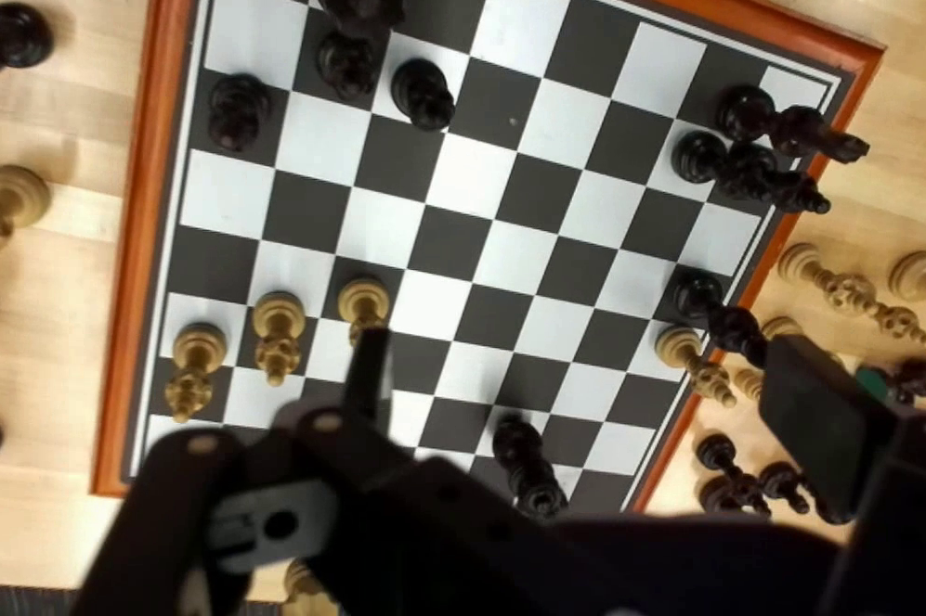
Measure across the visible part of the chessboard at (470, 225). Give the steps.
Physical size ≈ 36.9 cm
Edge pixels: (125, 212), (783, 237)
Size in the image = sqrt((783 - 125)^2 + (237 - 212)^2) = 658 px
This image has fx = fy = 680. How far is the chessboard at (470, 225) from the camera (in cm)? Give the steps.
Depth = focal length * physical size / size in the image = 680 * 36.9 / 658 = 38.1 cm
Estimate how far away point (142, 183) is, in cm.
33.6
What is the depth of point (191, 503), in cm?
9.4
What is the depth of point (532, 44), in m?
0.335
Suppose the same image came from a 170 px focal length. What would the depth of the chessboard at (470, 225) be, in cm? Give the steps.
Depth = focal length * physical size / size in the image = 170 * 36.9 / 658 = 9.5 cm
